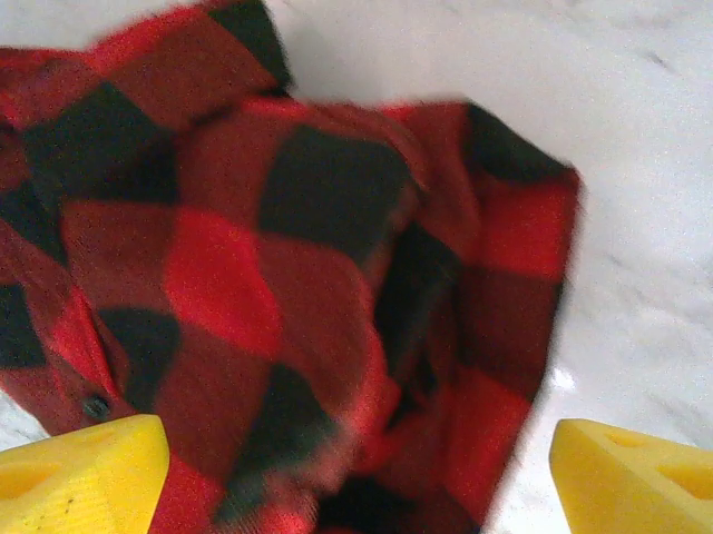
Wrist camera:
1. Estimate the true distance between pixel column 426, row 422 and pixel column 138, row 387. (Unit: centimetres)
About 9.6 centimetres apart.
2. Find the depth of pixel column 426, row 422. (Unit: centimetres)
Roughly 14.1 centimetres.
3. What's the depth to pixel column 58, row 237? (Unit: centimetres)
I'd estimate 14.1 centimetres.
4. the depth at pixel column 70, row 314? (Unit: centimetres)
15.4 centimetres.
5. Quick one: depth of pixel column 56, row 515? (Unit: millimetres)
62 millimetres or so.
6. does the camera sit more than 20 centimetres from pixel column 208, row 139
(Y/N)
N
